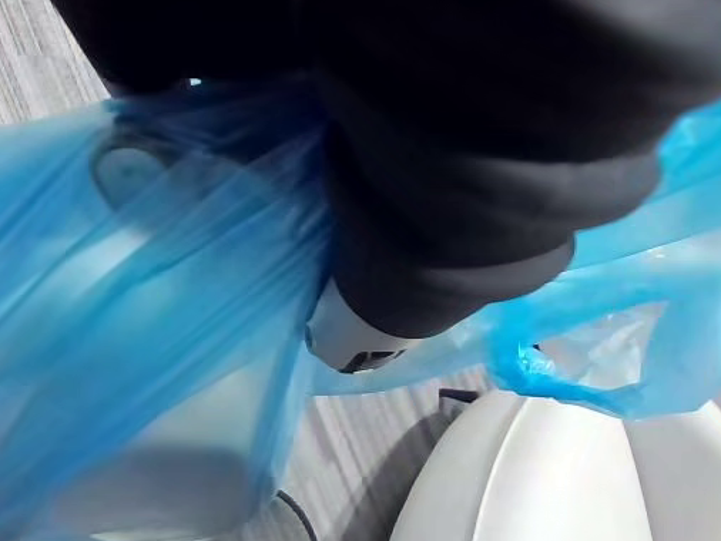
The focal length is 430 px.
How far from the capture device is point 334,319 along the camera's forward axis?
10.5 centimetres

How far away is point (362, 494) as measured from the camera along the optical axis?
2.746ft

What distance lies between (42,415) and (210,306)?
0.144 ft

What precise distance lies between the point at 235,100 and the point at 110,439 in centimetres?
8.2

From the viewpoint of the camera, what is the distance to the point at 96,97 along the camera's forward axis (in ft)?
2.134

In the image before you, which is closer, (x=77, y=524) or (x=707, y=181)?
(x=707, y=181)

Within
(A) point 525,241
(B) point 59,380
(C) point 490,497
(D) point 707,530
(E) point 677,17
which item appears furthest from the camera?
(D) point 707,530

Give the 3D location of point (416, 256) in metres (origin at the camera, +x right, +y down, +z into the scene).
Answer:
(0.009, -0.002, 0.070)

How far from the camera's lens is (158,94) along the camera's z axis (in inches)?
3.39

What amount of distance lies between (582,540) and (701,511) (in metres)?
0.451

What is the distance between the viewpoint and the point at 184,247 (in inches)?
3.86

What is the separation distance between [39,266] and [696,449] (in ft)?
3.632

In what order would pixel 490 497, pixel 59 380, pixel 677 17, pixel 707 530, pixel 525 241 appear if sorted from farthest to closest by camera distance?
pixel 707 530 → pixel 490 497 → pixel 59 380 → pixel 525 241 → pixel 677 17

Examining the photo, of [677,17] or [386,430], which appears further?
[386,430]

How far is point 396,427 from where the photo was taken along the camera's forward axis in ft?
3.124

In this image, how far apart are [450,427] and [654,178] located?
0.867 meters

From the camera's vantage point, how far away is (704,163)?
0.077 metres

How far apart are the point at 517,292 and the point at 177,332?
0.075 m

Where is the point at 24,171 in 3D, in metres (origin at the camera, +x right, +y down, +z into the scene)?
(-0.071, -0.021, 0.090)

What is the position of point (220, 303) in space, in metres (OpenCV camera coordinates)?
(-0.034, 0.008, 0.102)

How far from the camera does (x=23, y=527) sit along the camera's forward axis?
0.367 ft

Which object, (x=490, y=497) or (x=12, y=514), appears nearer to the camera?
(x=12, y=514)

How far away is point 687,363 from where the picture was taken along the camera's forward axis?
0.129 metres
